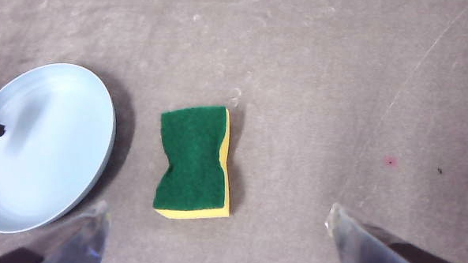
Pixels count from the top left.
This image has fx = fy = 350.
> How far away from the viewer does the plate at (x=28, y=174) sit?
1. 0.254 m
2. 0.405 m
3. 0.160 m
2
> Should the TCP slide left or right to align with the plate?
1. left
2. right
1
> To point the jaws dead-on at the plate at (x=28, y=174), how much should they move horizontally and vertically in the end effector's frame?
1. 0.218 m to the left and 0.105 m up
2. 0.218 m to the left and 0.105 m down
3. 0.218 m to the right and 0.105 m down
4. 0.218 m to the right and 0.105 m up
2
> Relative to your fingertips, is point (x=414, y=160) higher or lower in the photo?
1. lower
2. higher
2
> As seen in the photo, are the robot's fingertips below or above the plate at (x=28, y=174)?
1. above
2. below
2
